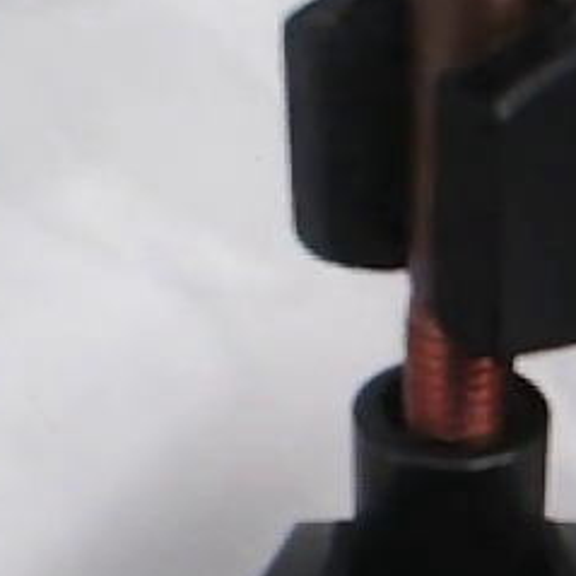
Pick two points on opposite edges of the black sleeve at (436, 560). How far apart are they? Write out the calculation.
Actual size ~ 1.7 cm
Endpoints: (348, 560), (545, 560)
Apparent size = 545 - 348 = 197 px
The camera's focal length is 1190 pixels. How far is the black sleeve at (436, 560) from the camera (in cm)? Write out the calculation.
Depth = focal length * actual size / apparent size = 1190 * 1.7 / 197 = 10.3 cm
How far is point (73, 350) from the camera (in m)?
0.31
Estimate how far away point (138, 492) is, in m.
0.30
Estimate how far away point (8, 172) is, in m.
0.32
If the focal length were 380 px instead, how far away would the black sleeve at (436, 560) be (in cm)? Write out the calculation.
Depth = focal length * actual size / apparent size = 380 * 1.7 / 197 = 3.3 cm
